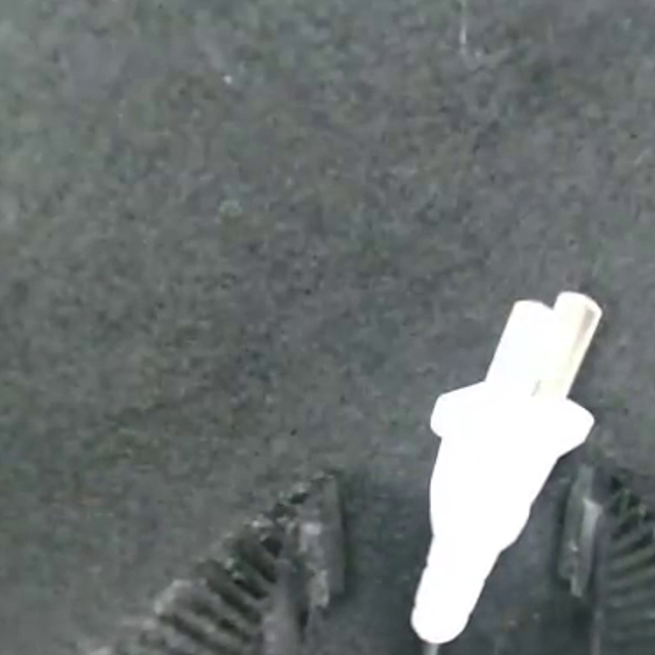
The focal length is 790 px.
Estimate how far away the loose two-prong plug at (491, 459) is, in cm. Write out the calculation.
True size ≈ 1.8 cm
Opposite edges: (431, 420), (540, 491)
Size in the image = √((540 − 431)² + (491 − 420)²) = 130 px
Distance = focal length × true size / size in the image = 790 × 1.8 / 130 = 10.9 cm
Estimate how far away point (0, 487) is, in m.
0.12
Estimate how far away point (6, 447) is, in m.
0.12
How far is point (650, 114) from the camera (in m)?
0.11
